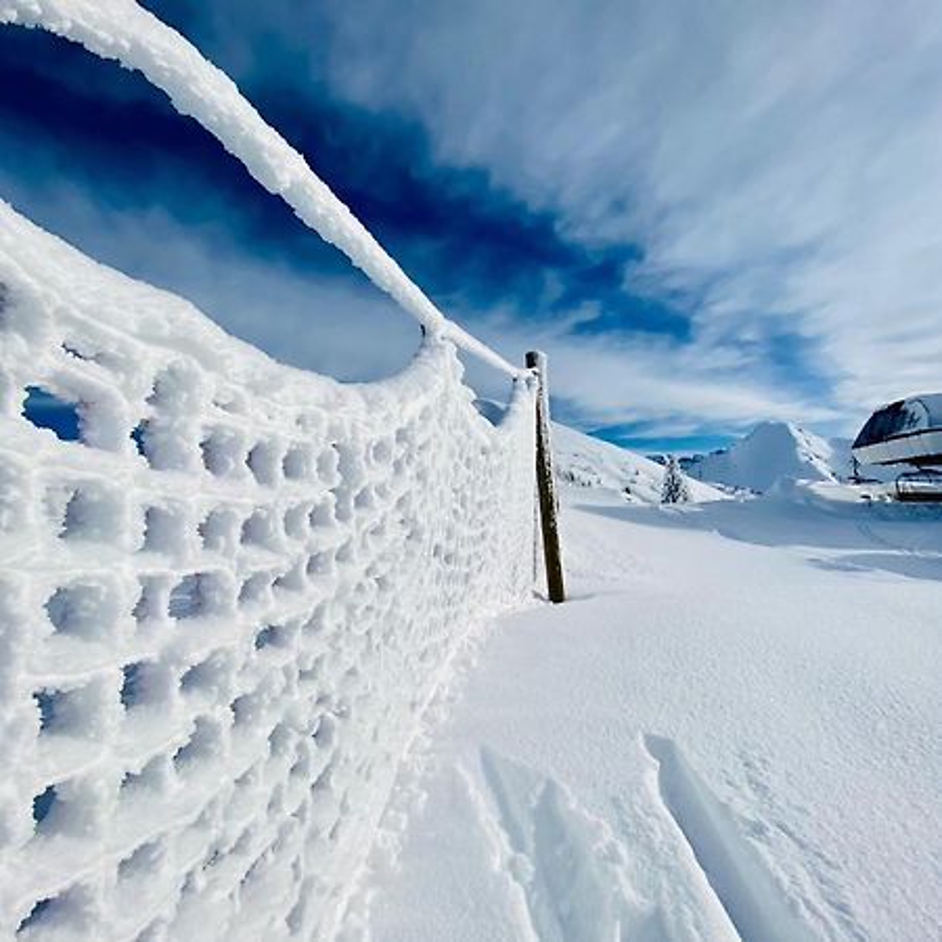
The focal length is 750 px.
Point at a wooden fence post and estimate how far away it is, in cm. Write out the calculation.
Position in the image: (547, 484)
Endpoints: (536, 352), (555, 601)
Span in pixels = √((555 - 536)² + (601 - 352)²) = 250 px
Real span ≈ 145.0 cm
Depth = focal length · real span / span in pixels = 750 · 145.0 / 250 = 435.0 cm
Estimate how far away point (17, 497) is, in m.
3.506
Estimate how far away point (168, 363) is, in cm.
354.4
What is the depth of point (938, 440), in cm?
595.5
